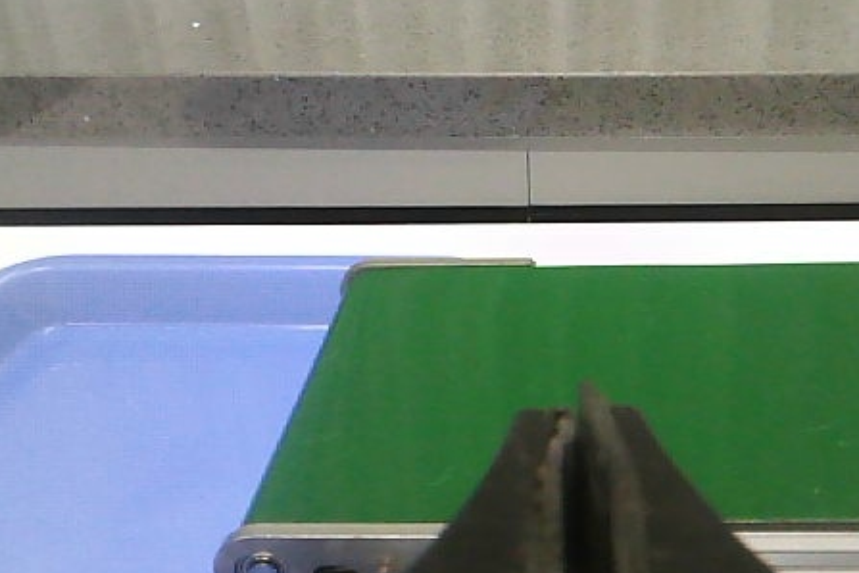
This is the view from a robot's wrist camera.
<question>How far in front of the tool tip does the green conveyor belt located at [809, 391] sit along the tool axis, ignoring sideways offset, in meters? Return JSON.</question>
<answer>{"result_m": 0.18}</answer>
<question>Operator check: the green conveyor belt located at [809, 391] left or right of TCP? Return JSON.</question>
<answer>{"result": "right"}</answer>
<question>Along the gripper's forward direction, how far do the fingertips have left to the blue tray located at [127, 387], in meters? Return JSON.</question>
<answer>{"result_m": 0.29}</answer>
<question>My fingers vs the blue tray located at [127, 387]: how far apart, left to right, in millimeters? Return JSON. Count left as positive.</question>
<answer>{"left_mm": 194}</answer>
